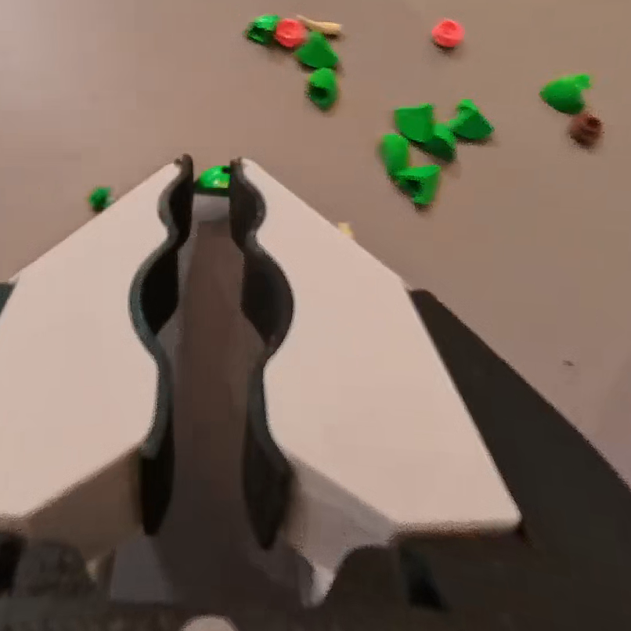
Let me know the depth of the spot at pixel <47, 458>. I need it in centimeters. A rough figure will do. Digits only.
7
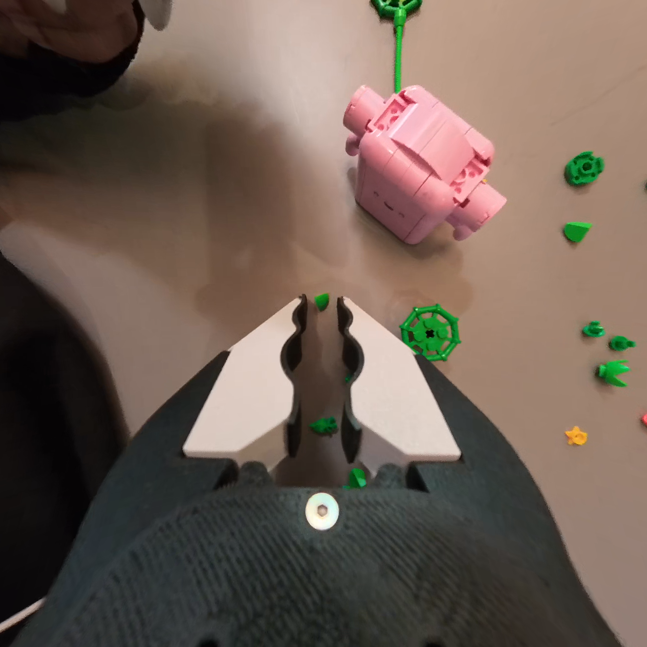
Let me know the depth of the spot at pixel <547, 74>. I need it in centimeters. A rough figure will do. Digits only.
14
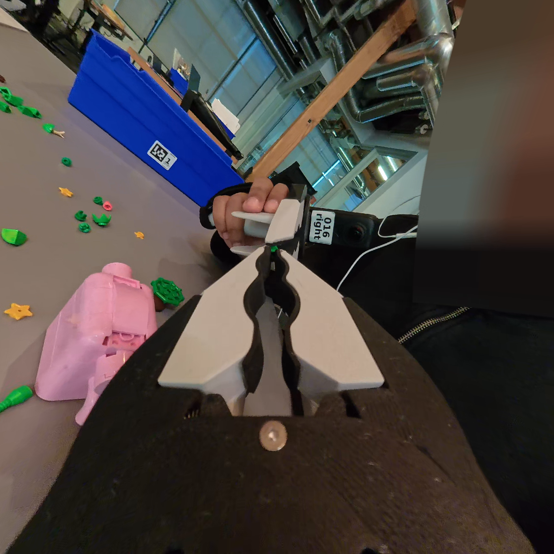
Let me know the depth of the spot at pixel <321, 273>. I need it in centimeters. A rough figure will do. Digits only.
39
